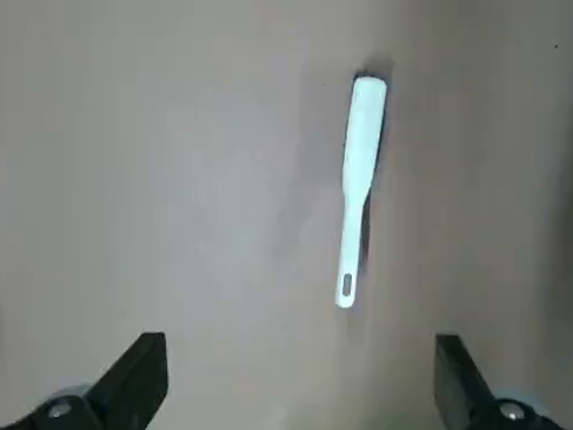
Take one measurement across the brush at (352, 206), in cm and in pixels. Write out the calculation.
Real size ≈ 27.2 cm
Edges: (339, 306), (371, 77)
Size in pixels = √((371 - 339)² + (306 - 77)²) = 231 px
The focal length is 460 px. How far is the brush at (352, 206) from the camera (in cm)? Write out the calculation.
Distance = focal length × real size / size in pixels = 460 × 27.2 / 231 = 54.2 cm
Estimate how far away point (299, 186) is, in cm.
60.4
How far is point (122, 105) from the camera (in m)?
0.579
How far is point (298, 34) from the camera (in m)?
0.561
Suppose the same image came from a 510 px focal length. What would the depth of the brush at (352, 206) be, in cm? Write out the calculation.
Distance = focal length × real size / size in pixels = 510 × 27.2 / 231 = 60.1 cm
